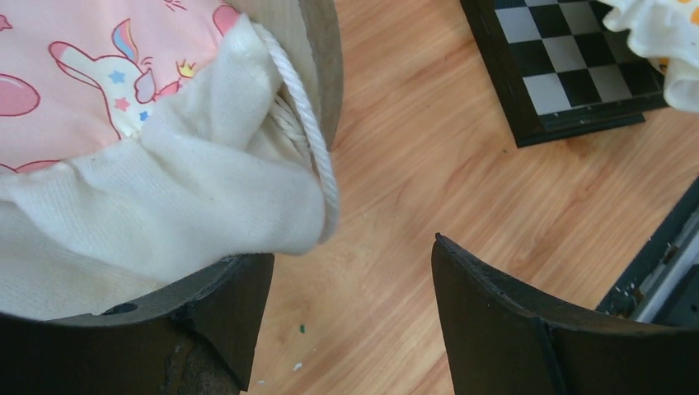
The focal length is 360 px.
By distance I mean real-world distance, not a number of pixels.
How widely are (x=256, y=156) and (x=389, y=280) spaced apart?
0.588 ft

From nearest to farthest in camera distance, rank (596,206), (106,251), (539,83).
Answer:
(106,251) → (539,83) → (596,206)

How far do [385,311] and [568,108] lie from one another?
23.4 centimetres

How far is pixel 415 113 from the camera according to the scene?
321 millimetres

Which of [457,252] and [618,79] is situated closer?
[457,252]

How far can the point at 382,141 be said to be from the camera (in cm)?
30.8

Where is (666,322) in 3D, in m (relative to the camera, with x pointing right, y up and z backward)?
(0.272, -0.107, -0.309)

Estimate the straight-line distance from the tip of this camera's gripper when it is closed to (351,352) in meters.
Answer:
0.144

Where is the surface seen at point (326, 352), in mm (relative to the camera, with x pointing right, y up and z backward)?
(-22, -109, -256)

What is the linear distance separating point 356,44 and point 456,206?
6.89 inches

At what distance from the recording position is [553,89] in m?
0.309

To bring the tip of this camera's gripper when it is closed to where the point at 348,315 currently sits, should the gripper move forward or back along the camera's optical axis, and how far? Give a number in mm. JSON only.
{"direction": "forward", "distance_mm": 116}

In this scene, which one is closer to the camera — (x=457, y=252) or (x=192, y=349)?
(x=192, y=349)

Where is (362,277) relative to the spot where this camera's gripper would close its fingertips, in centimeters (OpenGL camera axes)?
(0.6, -4.2, -12.5)

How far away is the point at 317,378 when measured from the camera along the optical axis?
0.822ft

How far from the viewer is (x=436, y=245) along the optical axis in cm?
14.1

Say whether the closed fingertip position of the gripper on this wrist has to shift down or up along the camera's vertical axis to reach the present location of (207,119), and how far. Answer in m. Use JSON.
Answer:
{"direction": "up", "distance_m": 0.046}

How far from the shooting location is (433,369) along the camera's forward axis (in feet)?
0.874

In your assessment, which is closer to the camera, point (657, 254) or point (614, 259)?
point (614, 259)

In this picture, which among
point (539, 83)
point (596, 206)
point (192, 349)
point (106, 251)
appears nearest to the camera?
point (192, 349)

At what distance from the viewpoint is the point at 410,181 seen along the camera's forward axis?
30.3 centimetres

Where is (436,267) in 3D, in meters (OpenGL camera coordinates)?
(0.031, -0.026, -0.139)

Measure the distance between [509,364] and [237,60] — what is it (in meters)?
0.120

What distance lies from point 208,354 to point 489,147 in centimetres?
30.2

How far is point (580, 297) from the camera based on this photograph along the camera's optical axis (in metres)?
0.304

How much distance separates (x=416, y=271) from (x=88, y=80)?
0.774 feet

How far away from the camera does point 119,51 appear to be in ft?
0.432
